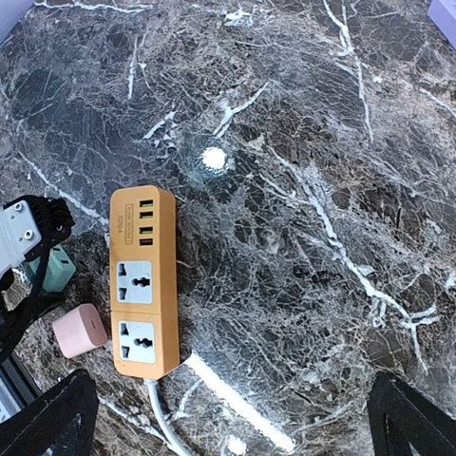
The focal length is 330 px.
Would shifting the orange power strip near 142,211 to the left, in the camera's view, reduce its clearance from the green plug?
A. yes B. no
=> A. yes
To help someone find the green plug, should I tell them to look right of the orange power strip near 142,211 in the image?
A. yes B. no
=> B. no
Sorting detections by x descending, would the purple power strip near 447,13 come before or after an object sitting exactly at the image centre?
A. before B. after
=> A. before
